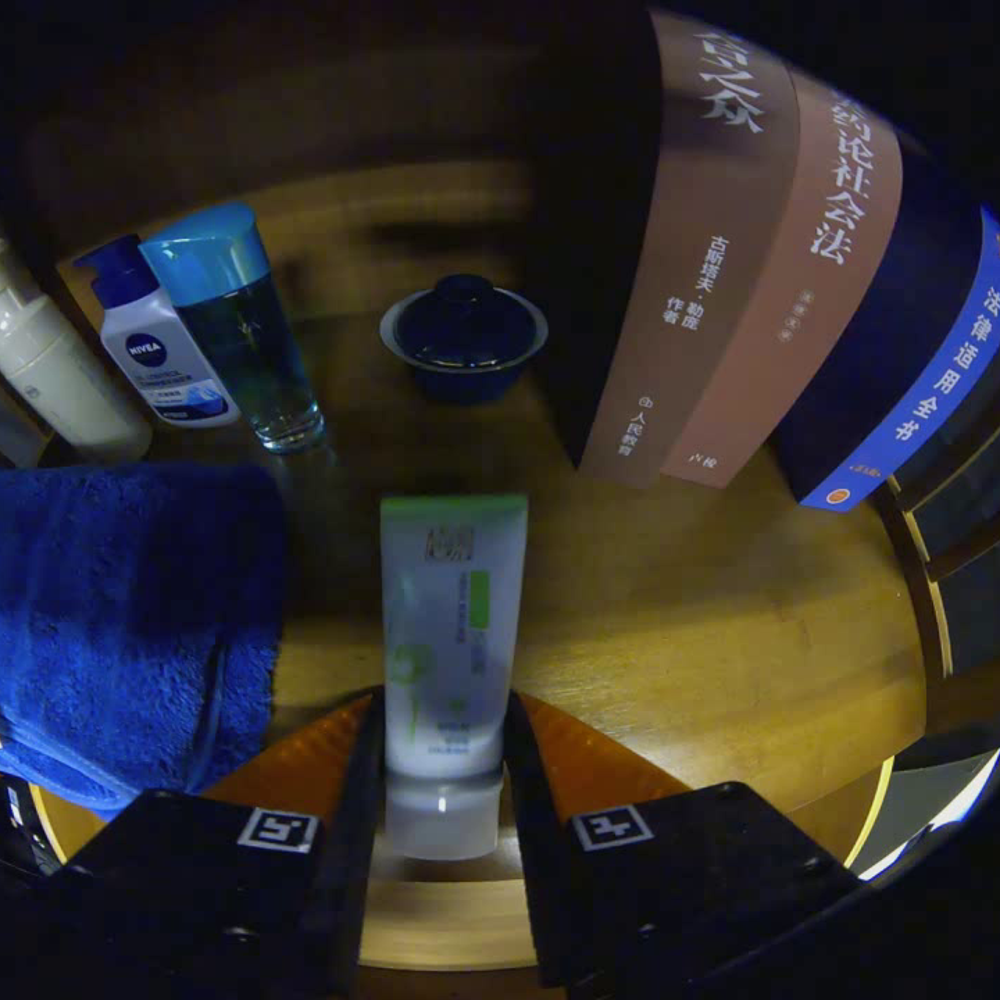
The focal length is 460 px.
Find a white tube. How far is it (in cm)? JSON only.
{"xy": [453, 661], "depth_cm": 11.5}
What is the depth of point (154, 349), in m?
0.170
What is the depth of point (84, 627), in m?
0.110
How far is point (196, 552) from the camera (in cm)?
13.2
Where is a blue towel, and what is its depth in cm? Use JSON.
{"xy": [95, 606], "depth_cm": 11.4}
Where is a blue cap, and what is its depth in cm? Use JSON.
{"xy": [206, 252], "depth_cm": 10.8}
